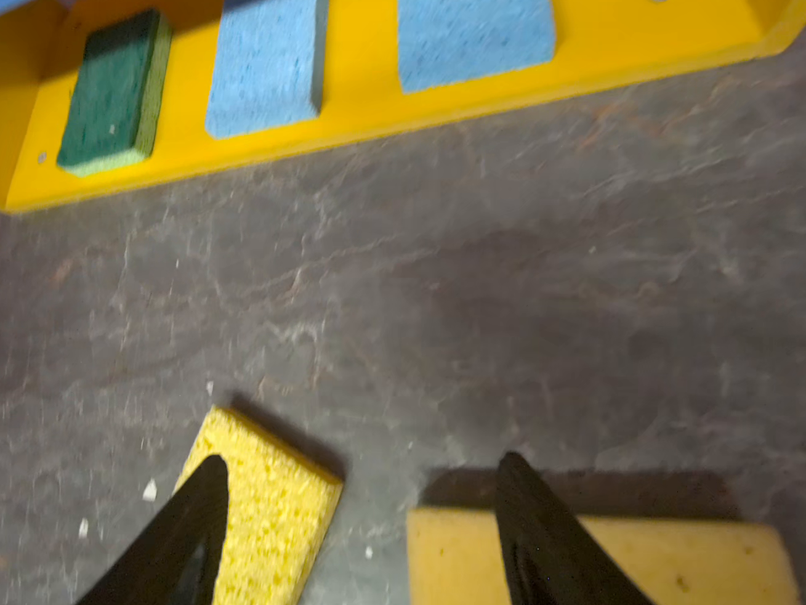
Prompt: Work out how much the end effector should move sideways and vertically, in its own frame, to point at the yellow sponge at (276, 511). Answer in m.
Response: The gripper should go 0.032 m left and 0.093 m down.

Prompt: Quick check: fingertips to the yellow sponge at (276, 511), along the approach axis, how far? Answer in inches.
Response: 2.0 in ahead.

